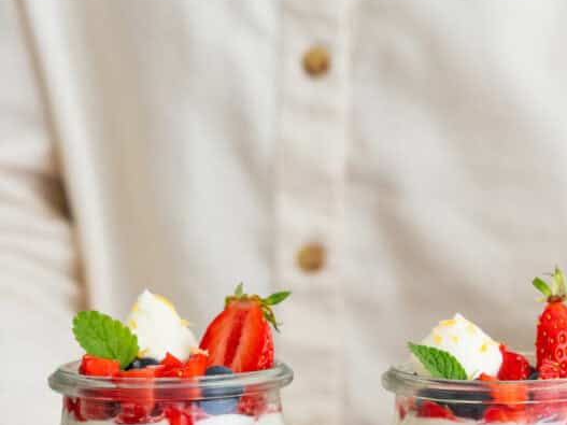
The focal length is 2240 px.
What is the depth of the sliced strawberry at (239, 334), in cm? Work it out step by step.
Edge pixels: (207, 370), (289, 292)
Real span ≈ 3.2 cm
Span in the image = √((289 − 207)² + (370 − 292)²) = 113 px
Distance = focal length × real span ÷ span in the image = 2240 × 3.2 ÷ 113 = 63.4 cm
